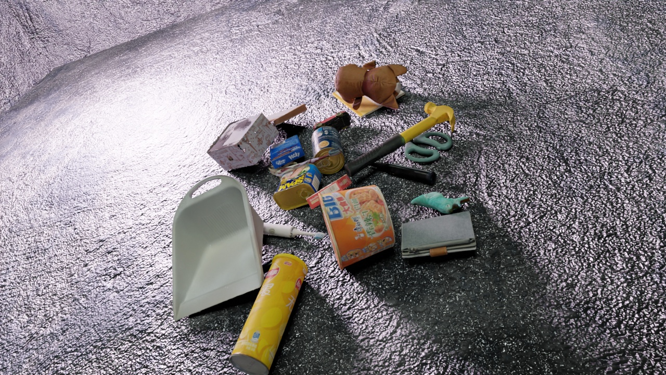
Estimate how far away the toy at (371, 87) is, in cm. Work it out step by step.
Opposite edges: (336, 72), (406, 72)
Physical size ≈ 19.2 cm
Size in the image = 406 - 336 = 70 px
Focal length ≈ 480 px
Distance = focal length · physical size / size in the image = 480 · 19.2 / 70 = 131.7 cm
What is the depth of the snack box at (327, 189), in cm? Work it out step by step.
Opposite edges: (308, 204), (350, 178)
Physical size ≈ 10.5 cm
Size in the image = √((350 - 308)² + (204 - 178)²) = 49 px
Distance = focal length · physical size / size in the image = 480 · 10.5 / 49 = 102.9 cm
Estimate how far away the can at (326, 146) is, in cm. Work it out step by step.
Opposite edges: (321, 126), (331, 174)
Physical size ≈ 12.1 cm
Size in the image = √((331 - 321)² + (174 - 126)²) = 49 px
Distance = focal length · physical size / size in the image = 480 · 12.1 / 49 = 118.5 cm
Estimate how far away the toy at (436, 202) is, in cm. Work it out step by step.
Opposite edges: (410, 203), (469, 199)
Physical size ≈ 11.5 cm
Size in the image = √((469 - 410)² + (203 - 199)²) = 59 px
Distance = focal length · physical size / size in the image = 480 · 11.5 / 59 = 93.6 cm
